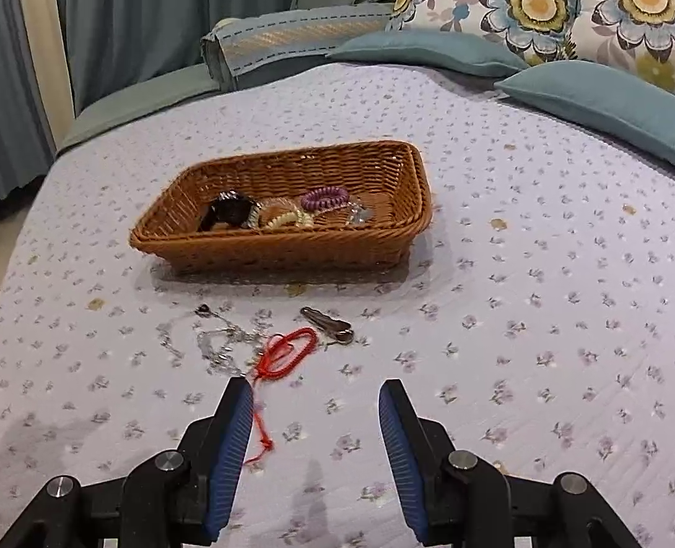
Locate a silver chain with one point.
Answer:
(220, 340)

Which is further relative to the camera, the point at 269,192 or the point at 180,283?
the point at 269,192

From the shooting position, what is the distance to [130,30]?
166.3 cm

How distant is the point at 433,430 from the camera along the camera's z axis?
0.092 m

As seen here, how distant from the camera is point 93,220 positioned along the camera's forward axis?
48.7 cm

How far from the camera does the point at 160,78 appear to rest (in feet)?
5.669

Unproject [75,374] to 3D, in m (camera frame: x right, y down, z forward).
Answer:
(-0.227, 0.086, 0.264)

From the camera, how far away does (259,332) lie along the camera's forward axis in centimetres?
30.0

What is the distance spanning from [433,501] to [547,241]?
0.359m

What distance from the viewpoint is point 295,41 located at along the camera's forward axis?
1.108 m

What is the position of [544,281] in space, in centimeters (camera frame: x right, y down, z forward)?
(18.8, 0.5, 30.7)

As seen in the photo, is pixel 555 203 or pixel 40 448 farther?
pixel 555 203

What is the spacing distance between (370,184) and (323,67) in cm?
88.1

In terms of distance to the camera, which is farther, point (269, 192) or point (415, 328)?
point (269, 192)

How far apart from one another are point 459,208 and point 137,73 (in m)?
2.284

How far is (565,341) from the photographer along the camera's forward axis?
25.3 centimetres

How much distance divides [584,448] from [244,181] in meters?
0.449

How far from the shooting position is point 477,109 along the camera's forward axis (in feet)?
2.224
